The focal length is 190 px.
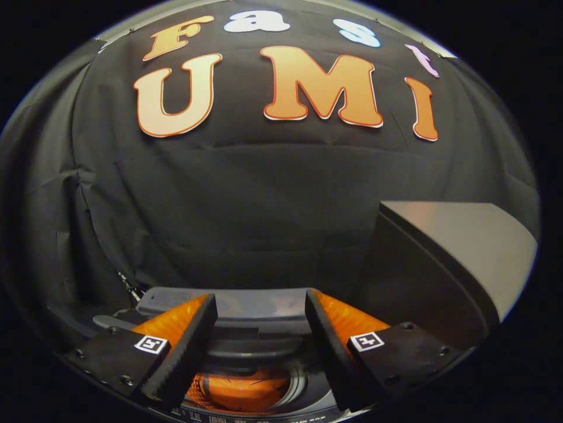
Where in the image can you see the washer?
[233,308]

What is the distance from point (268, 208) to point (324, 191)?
18.6cm

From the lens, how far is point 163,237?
641 mm

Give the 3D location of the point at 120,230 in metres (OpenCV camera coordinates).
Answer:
(-0.643, 0.081, 0.571)

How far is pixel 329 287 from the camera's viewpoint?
0.768 meters

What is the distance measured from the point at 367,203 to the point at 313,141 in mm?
296

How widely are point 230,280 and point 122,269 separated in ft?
1.595

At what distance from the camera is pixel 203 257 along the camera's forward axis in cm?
67.0

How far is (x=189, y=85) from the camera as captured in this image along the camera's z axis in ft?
1.340

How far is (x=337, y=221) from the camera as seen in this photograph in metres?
0.633

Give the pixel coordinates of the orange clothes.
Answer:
[240,392]

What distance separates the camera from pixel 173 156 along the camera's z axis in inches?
20.13

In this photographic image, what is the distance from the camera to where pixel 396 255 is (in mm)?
212

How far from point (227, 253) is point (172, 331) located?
612 millimetres

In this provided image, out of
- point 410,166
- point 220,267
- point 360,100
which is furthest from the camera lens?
point 220,267

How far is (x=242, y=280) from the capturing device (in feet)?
2.351

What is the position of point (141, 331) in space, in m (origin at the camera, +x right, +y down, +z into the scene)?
(-0.075, 0.076, 0.063)

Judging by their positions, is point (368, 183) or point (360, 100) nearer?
point (360, 100)

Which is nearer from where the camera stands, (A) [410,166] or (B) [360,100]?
(B) [360,100]
